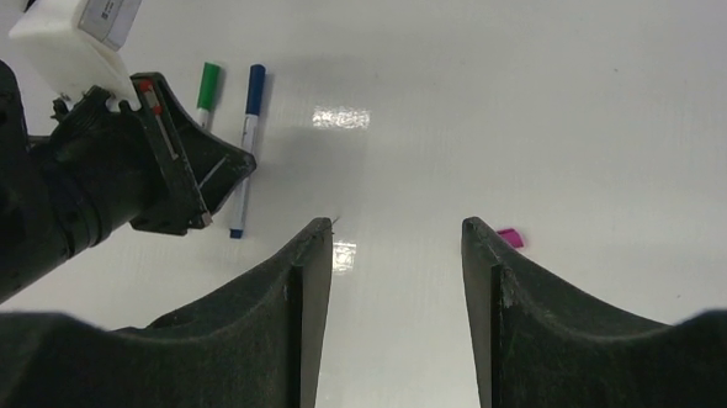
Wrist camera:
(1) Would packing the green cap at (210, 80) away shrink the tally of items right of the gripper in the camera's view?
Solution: no
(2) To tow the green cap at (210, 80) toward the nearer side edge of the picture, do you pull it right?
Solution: no
